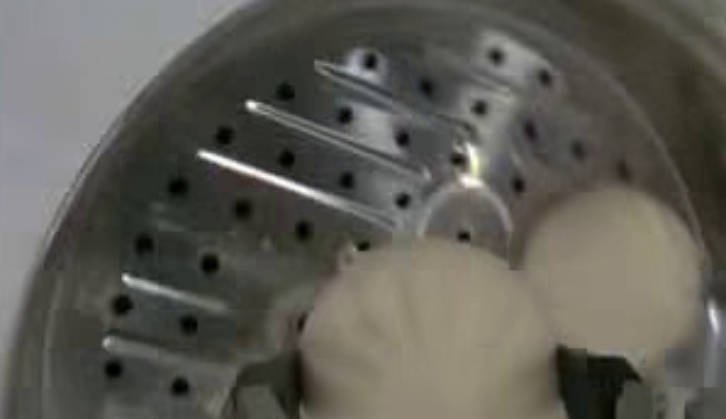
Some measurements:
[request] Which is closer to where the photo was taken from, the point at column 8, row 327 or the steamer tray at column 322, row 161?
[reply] The steamer tray at column 322, row 161
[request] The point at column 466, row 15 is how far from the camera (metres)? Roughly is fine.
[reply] 0.31 metres
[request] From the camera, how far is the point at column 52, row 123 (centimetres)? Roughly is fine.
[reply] 42 centimetres
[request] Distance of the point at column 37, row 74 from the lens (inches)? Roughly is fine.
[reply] 16 inches
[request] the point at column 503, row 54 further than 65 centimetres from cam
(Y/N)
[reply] N
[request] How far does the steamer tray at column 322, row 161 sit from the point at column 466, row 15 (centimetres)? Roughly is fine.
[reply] 8 centimetres
